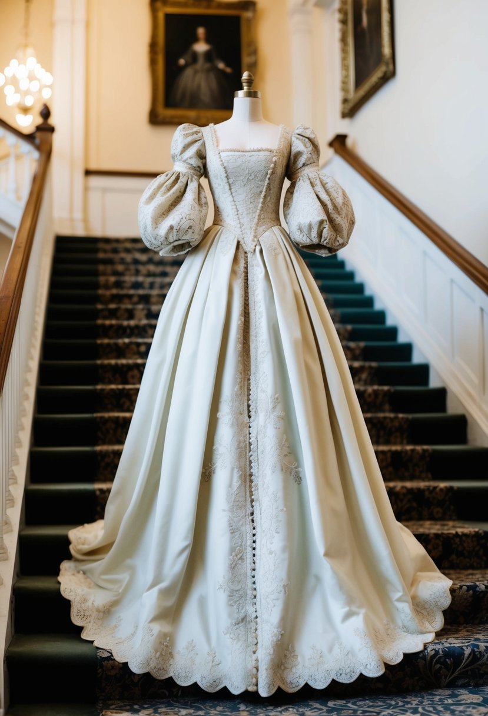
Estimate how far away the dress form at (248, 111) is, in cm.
233.8
